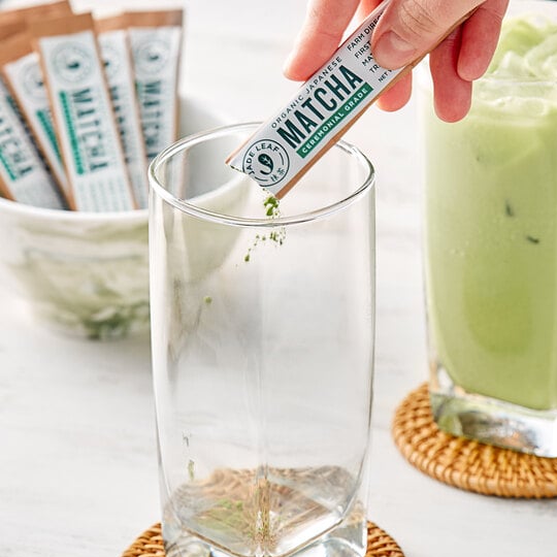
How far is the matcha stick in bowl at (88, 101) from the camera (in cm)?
94.1
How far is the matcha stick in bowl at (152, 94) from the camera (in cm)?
96.5
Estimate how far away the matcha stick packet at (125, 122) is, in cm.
95.4
